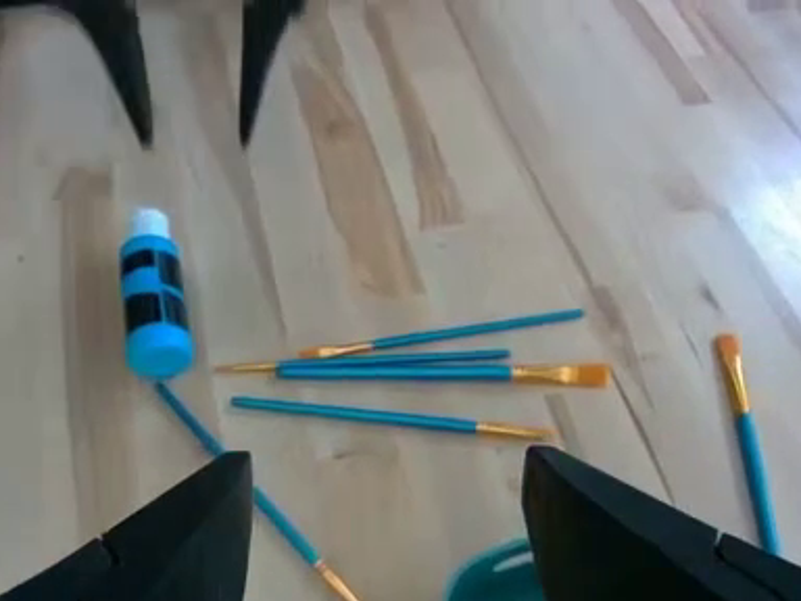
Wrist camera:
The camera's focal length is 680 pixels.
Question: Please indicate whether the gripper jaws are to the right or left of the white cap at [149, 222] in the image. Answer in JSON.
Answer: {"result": "right"}

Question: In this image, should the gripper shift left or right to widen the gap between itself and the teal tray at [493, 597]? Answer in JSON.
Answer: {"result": "left"}

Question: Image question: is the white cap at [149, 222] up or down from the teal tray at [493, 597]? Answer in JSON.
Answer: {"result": "up"}

